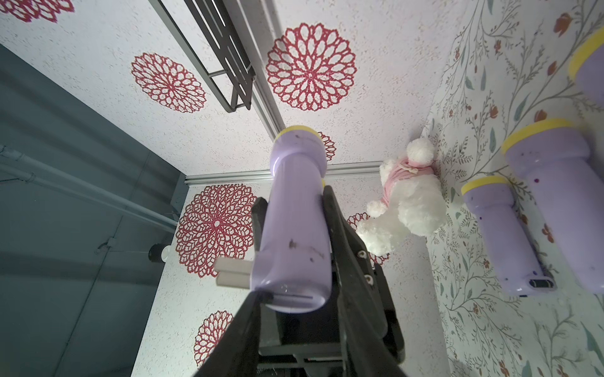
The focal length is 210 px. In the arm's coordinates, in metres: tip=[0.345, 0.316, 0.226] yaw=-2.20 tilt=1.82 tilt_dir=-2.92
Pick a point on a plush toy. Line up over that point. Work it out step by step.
Plush toy: at (410, 210)
Spot straight below the gripper: (300, 305)
Gap right in the picture ≈ 0.303 m
Gap up in the picture ≈ -0.071 m (measured in the arm's xy plane; from this camera angle, the point appears above the landing spot)
Picture right, in the arm's axes = (cos(yaw), sin(yaw)) = (cos(-2.20), sin(-2.20)) = (-0.589, -0.808)
Picture up, in the arm's axes = (-sin(yaw), cos(yaw)) = (0.808, -0.589)
Move = gap right * picture right + gap up * picture up = 0.303 * (-0.589, -0.808) + (-0.071) * (0.808, -0.589) = (-0.236, -0.203) m
Target = tip + move = (0.345, 0.316) + (-0.236, -0.203) = (0.109, 0.113) m
Length of the move = sqrt((-0.236)^2 + (-0.203)^2) = 0.311 m
Lined up to begin with (within 0.02 m)? 0.311 >= 0.02, so no
